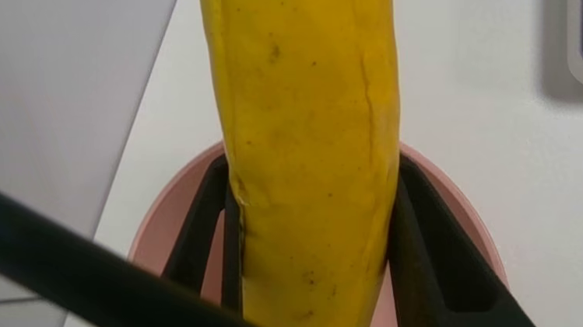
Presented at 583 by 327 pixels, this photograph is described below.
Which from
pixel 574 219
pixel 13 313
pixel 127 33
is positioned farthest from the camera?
pixel 127 33

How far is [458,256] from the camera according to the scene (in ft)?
0.34

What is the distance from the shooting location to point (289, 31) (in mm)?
97

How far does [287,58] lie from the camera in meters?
0.10

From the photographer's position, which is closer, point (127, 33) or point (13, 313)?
point (13, 313)

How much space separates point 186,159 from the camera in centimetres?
30.5

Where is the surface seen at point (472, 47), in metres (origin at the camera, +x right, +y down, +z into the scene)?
(0.093, -0.059, 0.263)

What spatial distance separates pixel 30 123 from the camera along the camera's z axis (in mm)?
257

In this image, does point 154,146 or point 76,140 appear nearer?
point 76,140

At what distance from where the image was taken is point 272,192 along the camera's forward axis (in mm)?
111

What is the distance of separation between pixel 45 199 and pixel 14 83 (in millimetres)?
67

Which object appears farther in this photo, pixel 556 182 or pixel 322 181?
pixel 556 182

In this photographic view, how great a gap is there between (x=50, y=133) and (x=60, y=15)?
63 millimetres

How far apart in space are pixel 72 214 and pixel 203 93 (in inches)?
4.26

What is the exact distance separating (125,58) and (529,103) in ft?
0.74

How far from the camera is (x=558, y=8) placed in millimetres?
255

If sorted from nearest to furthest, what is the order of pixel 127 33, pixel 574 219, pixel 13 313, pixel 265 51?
pixel 265 51
pixel 574 219
pixel 13 313
pixel 127 33

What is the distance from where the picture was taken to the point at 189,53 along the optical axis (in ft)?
1.05

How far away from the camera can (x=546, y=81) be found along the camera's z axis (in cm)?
24.9

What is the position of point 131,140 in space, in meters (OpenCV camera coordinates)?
(-0.103, -0.014, 0.321)

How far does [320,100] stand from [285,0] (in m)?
0.02

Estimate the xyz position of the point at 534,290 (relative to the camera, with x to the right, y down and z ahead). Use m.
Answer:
(0.111, 0.058, 0.233)

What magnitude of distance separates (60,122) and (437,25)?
0.21 meters
